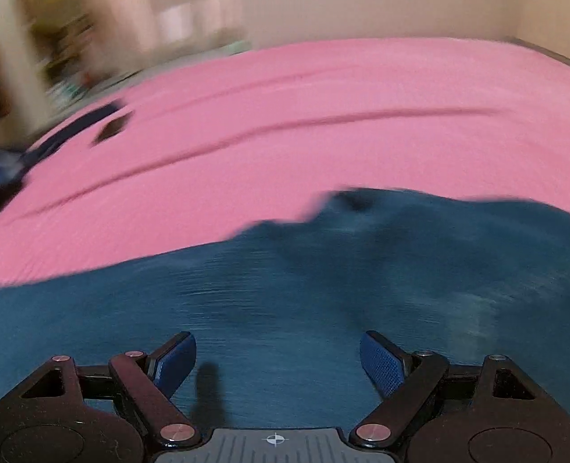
[request] How far away does the pink ribbed bed cover seen at (321, 126) sit from the point where this was shot (centimetres)?
[reply] 40
[request] Which one is more distant from the lens: the point at (319, 371) or the point at (225, 339)?
[reply] point at (225, 339)
[request] How far away from the viewer does the point at (218, 359) sit (centimetres)?
[reply] 16
